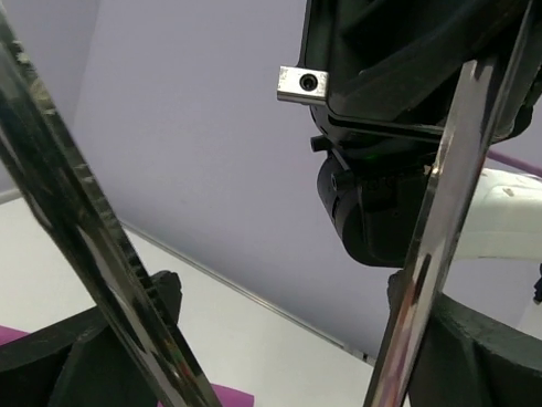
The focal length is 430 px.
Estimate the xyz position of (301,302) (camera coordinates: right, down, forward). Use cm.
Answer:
(5.9, 18.6, 80.1)

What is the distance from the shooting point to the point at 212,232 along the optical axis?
81.9 centimetres

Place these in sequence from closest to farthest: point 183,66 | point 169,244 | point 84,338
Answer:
1. point 84,338
2. point 183,66
3. point 169,244

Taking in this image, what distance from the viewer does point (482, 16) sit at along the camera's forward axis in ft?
0.245

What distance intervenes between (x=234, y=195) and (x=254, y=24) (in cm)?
28.0

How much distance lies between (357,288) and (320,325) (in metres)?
0.110

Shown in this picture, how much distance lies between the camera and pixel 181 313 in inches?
26.31

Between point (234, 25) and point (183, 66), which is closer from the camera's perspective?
point (234, 25)

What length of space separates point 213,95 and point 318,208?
0.843 ft

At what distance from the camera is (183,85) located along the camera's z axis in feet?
2.468

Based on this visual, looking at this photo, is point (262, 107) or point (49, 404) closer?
point (49, 404)

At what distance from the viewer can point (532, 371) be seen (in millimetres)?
59

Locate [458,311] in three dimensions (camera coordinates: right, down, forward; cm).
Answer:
(4.5, 2.6, 9.8)

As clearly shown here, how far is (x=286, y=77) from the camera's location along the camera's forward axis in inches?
5.58

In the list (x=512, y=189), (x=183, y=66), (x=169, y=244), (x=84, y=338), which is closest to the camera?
(x=84, y=338)

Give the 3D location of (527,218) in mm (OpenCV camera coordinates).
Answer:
(169, 10, 272)

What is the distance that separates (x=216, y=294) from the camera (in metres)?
0.741

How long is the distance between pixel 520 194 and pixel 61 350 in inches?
10.81

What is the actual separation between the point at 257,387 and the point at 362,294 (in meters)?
0.263

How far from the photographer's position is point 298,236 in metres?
0.764

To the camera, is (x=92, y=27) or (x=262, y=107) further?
(x=92, y=27)

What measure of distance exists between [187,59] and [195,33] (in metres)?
0.043

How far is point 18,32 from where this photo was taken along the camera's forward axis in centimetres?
64.5
